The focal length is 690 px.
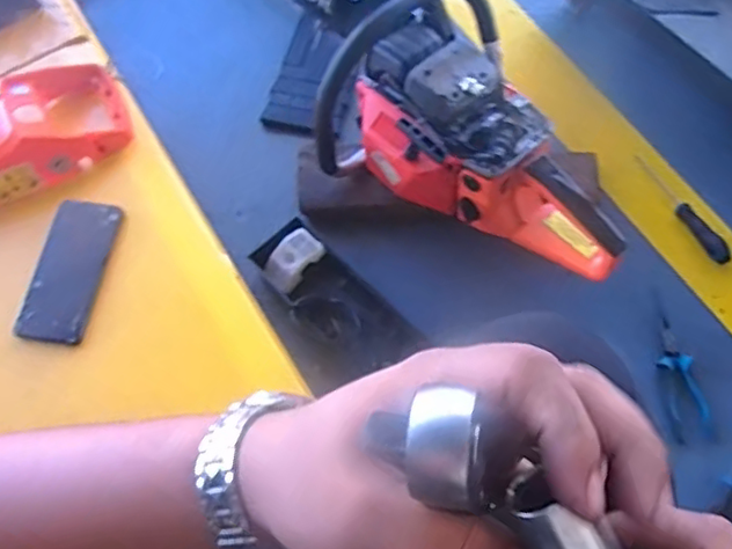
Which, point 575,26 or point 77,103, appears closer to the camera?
point 77,103

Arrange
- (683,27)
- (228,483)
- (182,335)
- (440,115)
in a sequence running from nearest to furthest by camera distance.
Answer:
(228,483), (182,335), (440,115), (683,27)

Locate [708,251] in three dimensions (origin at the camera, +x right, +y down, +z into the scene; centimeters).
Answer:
(46.5, -3.1, 92.1)

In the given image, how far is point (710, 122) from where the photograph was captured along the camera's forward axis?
107.3 cm

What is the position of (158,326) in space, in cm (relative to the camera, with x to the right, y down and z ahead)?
(-21.9, 5.4, 73.2)

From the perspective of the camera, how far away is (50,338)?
740 millimetres

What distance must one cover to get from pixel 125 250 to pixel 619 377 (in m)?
0.54

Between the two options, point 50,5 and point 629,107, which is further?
point 629,107

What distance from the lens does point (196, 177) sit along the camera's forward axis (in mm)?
1066

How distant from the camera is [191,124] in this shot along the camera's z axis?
110.7 centimetres

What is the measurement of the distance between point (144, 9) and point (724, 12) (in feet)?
3.03

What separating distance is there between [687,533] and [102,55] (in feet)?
3.05

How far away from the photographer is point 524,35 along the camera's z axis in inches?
43.07

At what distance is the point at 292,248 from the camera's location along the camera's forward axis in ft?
3.08

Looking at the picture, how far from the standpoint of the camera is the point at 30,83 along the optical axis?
81.7 cm

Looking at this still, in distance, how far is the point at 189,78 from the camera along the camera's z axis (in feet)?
3.70

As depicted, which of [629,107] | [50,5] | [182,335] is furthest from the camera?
[629,107]

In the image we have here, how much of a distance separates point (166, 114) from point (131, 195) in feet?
1.17

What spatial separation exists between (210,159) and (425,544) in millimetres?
947

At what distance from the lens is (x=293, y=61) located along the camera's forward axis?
1.09 meters

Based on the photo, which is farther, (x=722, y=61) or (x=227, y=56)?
(x=227, y=56)

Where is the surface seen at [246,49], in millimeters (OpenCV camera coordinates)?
(-196, -369, 1132)

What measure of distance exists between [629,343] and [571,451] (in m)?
0.76
